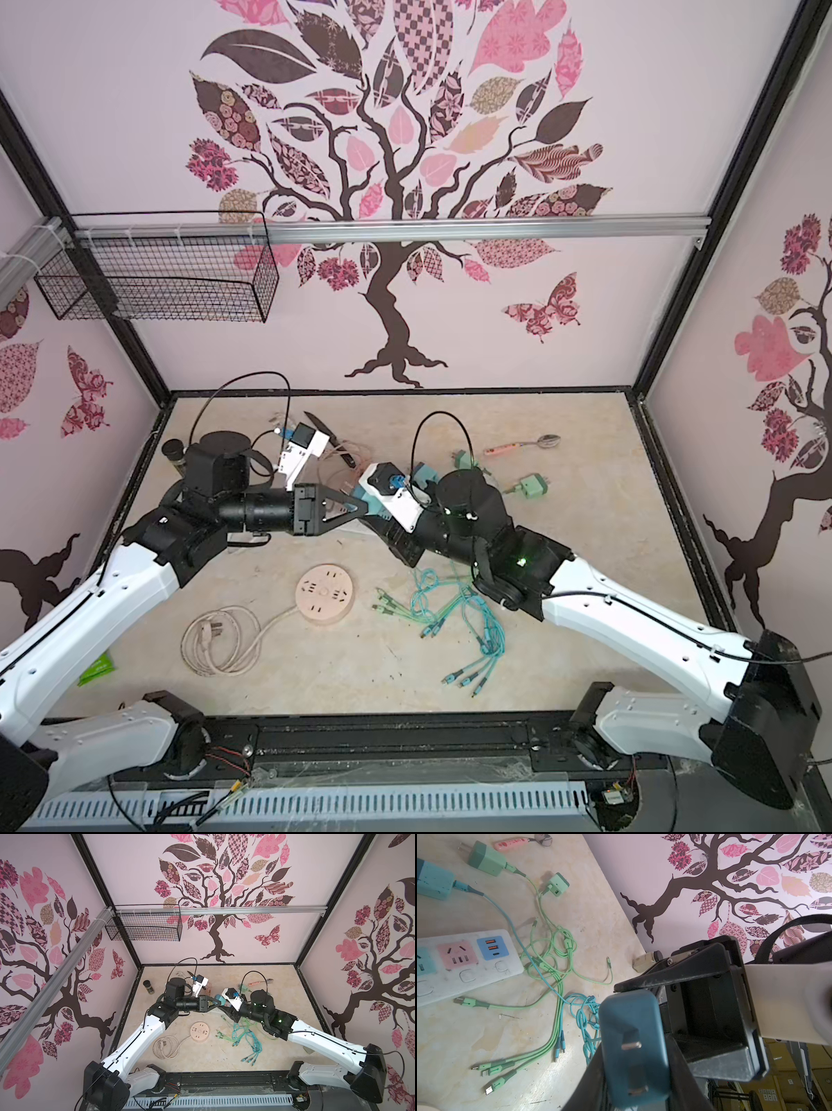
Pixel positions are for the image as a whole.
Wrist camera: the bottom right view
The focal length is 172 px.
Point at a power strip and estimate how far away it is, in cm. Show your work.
Location: (445, 992)
Edges: (437, 936), (456, 996)
Size in pixels = √((456 - 437)² + (996 - 936)²) = 63 px
True size ≈ 7.9 cm
Distance from the camera = focal length · true size / size in pixels = 172 · 7.9 / 63 = 21.6 cm
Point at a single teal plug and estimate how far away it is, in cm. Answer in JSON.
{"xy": [632, 1037], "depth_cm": 7.2}
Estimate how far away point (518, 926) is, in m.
0.348
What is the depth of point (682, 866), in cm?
66.5
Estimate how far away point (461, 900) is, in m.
0.285
